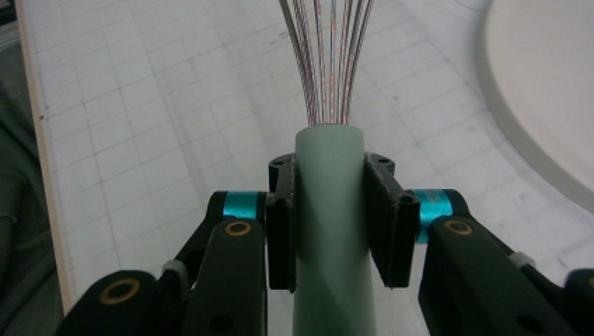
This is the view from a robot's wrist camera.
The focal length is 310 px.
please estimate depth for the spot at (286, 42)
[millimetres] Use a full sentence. Looking through the camera, the spot at (286, 42) is about 198 millimetres away.
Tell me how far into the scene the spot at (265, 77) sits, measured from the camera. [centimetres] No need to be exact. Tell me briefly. The spot at (265, 77) is at a depth of 19 centimetres.
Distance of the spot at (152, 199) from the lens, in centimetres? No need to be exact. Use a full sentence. Seen from the camera, the spot at (152, 199) lies at a depth of 16 centimetres.
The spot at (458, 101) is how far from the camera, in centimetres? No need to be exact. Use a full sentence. The camera sees the spot at (458, 101) at a depth of 17 centimetres.
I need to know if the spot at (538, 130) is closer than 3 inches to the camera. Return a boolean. False
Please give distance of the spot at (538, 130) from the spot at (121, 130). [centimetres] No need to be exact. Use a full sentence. In the real scene, the spot at (538, 130) and the spot at (121, 130) are separated by 23 centimetres, point to point.
